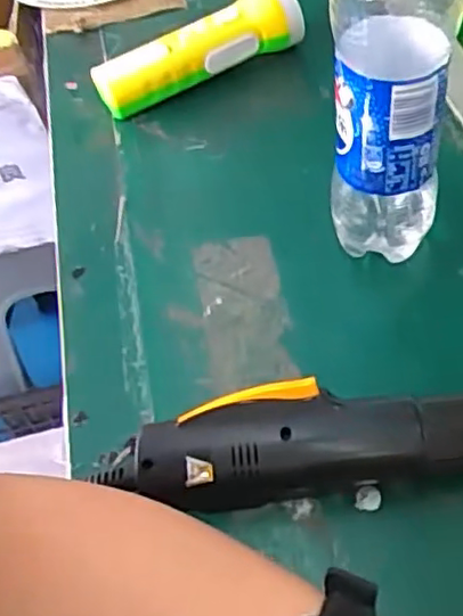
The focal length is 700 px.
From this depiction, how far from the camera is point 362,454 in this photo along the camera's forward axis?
33.5 cm

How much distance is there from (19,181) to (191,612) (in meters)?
0.559

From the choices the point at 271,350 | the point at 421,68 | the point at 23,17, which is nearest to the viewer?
the point at 421,68

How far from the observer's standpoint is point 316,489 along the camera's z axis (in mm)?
343

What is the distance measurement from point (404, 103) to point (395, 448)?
16.8 centimetres

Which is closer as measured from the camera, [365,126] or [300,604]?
[300,604]

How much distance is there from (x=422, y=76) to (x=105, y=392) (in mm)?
241

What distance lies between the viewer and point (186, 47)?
542 mm

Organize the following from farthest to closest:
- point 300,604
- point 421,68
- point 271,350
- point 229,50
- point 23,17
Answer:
1. point 23,17
2. point 229,50
3. point 271,350
4. point 421,68
5. point 300,604

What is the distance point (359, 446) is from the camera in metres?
0.335

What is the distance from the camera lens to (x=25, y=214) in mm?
771

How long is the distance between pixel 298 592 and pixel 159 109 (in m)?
0.394

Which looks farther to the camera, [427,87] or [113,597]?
[427,87]

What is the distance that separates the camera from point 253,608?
0.898ft

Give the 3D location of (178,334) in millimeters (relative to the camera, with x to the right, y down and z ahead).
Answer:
(-31, 15, 422)

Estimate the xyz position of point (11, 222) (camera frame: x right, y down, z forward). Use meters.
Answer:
(-0.234, -0.093, 0.777)

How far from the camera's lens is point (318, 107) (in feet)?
1.770

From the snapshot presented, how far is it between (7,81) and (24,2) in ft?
0.283

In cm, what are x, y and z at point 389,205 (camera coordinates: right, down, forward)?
(10.2, -6.6, 44.1)

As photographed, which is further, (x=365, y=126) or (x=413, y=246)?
(x=413, y=246)

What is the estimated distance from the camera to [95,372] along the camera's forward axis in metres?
0.418

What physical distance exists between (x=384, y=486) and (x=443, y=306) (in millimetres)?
128

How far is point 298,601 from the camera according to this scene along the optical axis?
27.5 centimetres
